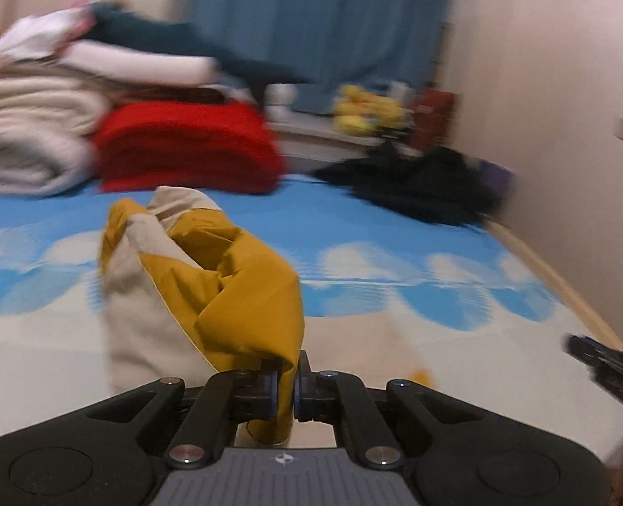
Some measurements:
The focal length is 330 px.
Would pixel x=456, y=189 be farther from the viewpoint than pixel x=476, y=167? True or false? false
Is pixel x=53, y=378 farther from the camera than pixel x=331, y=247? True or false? false
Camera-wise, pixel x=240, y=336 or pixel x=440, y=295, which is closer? pixel x=240, y=336
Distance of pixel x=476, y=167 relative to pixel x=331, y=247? 1152 millimetres
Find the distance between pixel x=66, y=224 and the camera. 663 millimetres
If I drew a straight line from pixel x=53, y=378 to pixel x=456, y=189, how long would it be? 1288 millimetres
